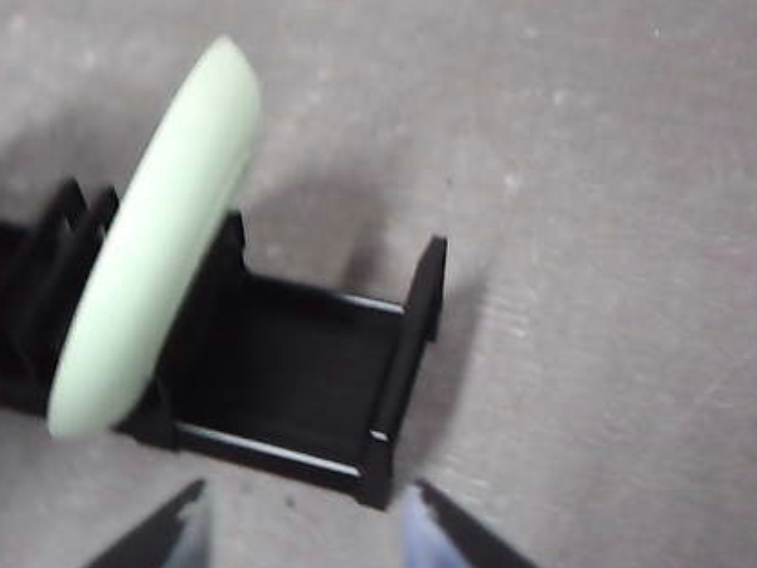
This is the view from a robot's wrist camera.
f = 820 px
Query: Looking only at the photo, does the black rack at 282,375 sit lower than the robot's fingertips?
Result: No.
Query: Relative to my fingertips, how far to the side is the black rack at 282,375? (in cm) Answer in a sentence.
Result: It comes to 1.5 cm left.
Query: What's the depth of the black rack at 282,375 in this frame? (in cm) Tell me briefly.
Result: Around 45.3 cm.
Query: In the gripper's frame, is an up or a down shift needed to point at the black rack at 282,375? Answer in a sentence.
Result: You'd move down.
